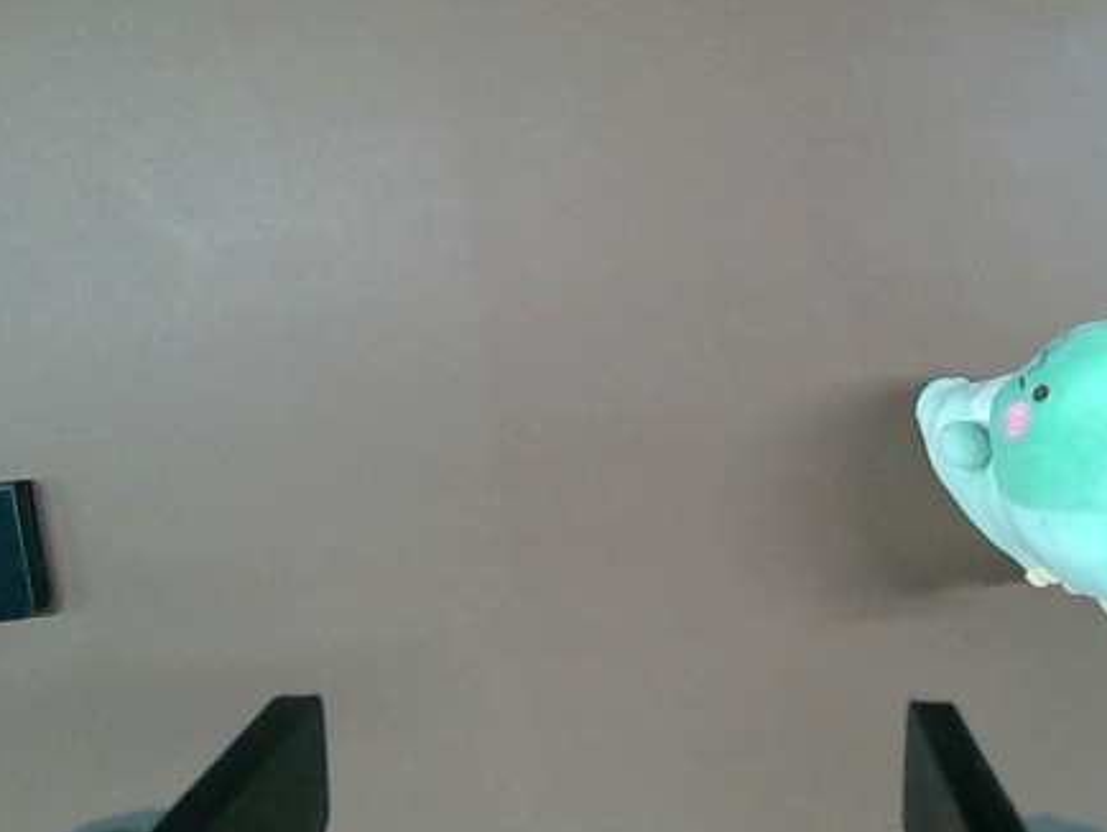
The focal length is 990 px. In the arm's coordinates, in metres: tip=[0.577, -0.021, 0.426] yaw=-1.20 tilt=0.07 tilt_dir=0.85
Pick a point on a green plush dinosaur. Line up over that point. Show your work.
Green plush dinosaur: pixel (1095, 463)
Going straight down, the gripper lands at: (688, 425)
Error right in the picture ~ 0.177 m
Error up in the picture ~ 0.001 m
Picture right, in the arm's axes = (cos(yaw), sin(yaw)) = (cos(-1.20), sin(-1.20)) = (0.362, -0.932)
Picture up, in the arm's axes = (-sin(yaw), cos(yaw)) = (0.932, 0.362)
Move = error right * picture right + error up * picture up = 0.177 * (0.362, -0.932) + 0.001 * (0.932, 0.362) = (0.065, -0.165) m
Target = tip + move = (0.577, -0.021) + (0.065, -0.165) = (0.642, -0.186) m
Distance to move = sqrt(0.065**2 + (-0.165)**2) = 0.177 m
Lined up to begin with (within 0.02 m)? 0.177 >= 0.02, so no
